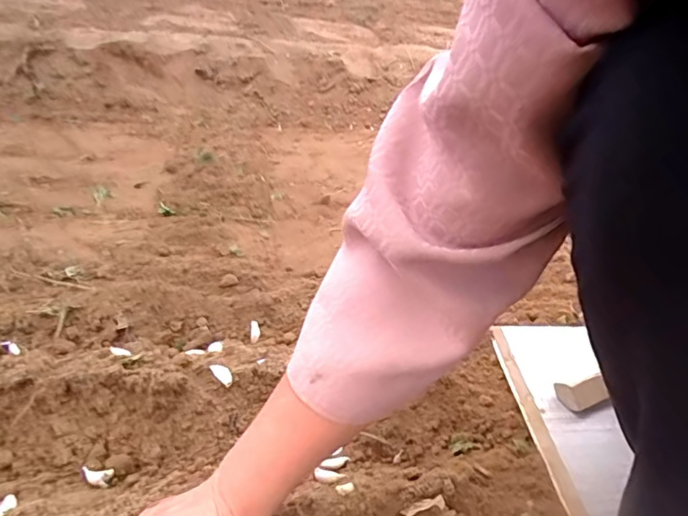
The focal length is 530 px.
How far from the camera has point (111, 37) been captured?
1.288 m

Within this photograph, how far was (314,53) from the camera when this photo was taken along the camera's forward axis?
138.6cm

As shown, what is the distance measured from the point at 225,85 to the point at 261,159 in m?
0.364

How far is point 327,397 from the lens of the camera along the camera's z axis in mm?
305

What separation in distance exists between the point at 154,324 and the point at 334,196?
41.1 cm

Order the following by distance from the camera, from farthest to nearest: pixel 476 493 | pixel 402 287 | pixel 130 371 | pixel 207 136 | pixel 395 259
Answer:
pixel 207 136 > pixel 130 371 > pixel 476 493 > pixel 402 287 > pixel 395 259

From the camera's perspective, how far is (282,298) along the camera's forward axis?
0.612 meters

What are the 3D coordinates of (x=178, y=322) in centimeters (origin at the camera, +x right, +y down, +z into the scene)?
(-18.0, 7.1, 58.8)

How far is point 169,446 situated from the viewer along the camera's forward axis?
468 millimetres

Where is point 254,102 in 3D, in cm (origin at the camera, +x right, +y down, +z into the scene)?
(-21.6, -37.6, 129.7)

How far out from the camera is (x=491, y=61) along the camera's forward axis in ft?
0.611

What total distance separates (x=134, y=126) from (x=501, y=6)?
3.575ft

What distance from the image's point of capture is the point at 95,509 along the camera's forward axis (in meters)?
0.382

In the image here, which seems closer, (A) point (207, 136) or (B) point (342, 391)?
(B) point (342, 391)

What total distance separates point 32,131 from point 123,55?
0.327 m

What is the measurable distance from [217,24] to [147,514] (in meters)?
2.387

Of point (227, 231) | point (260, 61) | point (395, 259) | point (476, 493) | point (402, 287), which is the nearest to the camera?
point (395, 259)

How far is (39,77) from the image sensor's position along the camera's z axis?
1.170 meters

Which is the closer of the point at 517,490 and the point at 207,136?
the point at 517,490

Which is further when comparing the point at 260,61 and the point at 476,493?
the point at 260,61

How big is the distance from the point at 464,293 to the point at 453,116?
0.096 meters

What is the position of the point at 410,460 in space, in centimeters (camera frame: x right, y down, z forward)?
(6.2, 18.9, 49.2)

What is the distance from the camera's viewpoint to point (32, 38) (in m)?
1.212
